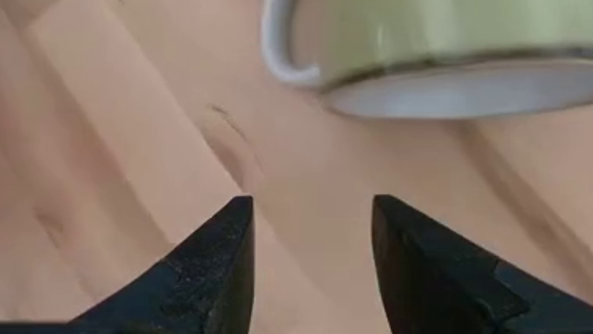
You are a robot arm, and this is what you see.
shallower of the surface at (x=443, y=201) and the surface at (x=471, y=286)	The surface at (x=471, y=286).
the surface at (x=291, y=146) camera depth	22.2 centimetres.
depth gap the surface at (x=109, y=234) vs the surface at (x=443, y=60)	10.8 centimetres.
